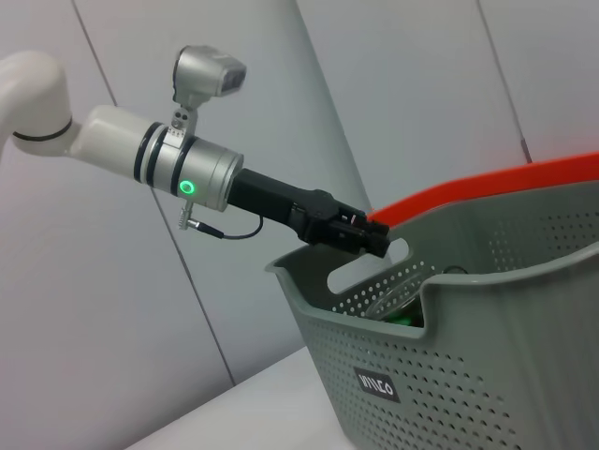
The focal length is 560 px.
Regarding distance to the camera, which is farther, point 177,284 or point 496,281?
point 177,284

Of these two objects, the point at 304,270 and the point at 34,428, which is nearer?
the point at 304,270

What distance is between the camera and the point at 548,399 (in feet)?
0.94

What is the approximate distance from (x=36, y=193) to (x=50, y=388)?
0.27 m

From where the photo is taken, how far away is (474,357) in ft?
1.01

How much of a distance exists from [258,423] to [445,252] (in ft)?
0.99

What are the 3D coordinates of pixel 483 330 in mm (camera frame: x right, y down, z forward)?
(92, 53, 294)

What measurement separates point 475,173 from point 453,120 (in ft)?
0.22

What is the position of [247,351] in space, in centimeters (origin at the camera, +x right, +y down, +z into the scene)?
(-9.2, 19.7, 90.1)

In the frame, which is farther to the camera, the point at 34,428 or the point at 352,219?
the point at 34,428

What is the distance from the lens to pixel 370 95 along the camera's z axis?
2.669 feet

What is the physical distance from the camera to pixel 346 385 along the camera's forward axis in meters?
0.48

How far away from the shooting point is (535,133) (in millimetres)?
559

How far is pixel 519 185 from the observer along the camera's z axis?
1.885 feet

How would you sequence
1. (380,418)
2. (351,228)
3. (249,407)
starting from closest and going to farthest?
1. (380,418)
2. (351,228)
3. (249,407)

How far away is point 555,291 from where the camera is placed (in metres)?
0.26

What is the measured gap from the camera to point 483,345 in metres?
0.30

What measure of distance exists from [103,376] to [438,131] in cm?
56.7

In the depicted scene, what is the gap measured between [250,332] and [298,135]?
333 millimetres

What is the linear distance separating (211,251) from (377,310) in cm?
34.5

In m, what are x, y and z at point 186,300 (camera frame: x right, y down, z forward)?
(-0.180, 0.112, 0.864)

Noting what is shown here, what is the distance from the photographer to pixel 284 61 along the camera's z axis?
94.1 cm

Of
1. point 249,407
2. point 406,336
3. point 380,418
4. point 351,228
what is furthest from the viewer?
point 249,407
